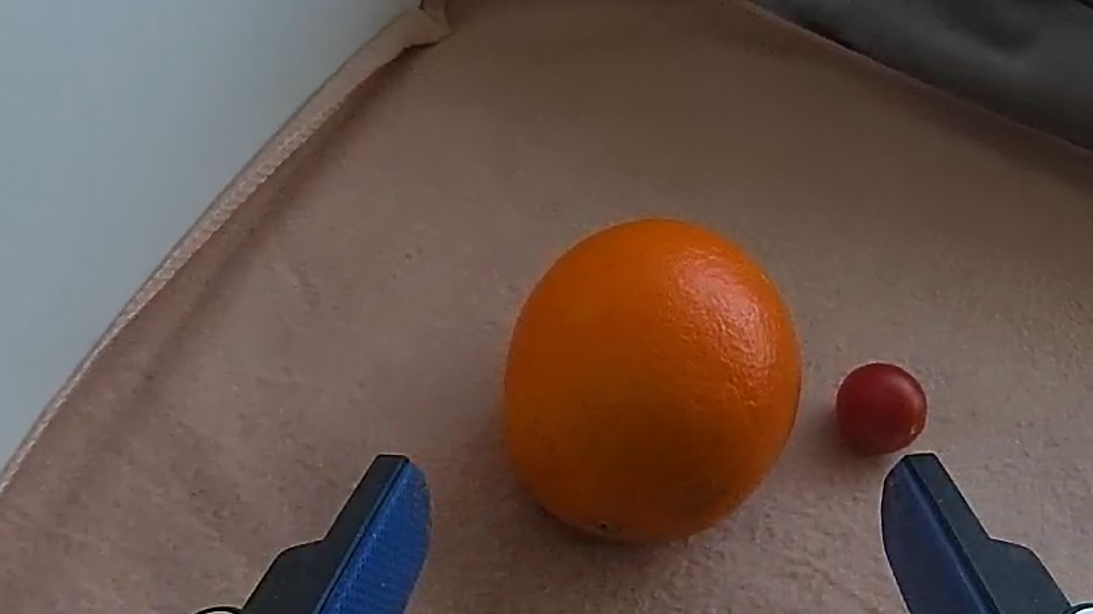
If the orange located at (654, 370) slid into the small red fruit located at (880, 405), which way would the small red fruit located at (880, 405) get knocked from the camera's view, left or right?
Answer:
Right
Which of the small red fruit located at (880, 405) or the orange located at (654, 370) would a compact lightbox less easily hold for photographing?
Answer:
The orange
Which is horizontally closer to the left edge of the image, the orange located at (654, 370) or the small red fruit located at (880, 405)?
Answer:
The orange
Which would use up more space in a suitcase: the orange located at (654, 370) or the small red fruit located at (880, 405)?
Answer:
The orange
